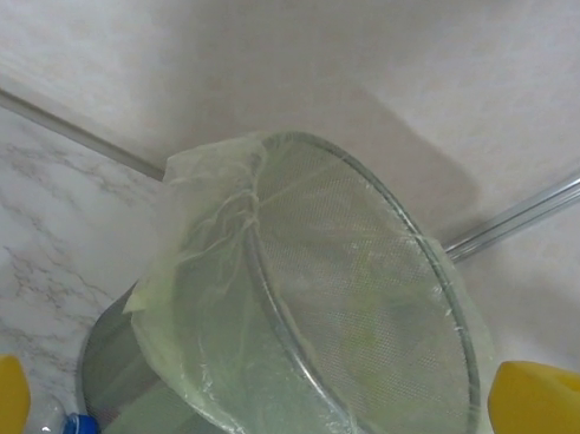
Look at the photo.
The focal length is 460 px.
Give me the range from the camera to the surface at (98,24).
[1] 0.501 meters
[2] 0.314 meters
[1] 0.501 meters
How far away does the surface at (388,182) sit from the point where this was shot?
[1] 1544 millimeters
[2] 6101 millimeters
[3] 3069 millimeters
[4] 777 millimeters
[4] 777 millimeters
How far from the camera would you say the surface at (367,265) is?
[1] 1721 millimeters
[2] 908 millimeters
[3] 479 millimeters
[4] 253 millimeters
[3] 479 millimeters
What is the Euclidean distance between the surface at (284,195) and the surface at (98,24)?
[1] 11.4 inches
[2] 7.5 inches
[1] 11.4 inches
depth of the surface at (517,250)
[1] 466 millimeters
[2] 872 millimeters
[2] 872 millimeters
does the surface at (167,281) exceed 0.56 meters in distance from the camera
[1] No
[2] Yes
[1] No
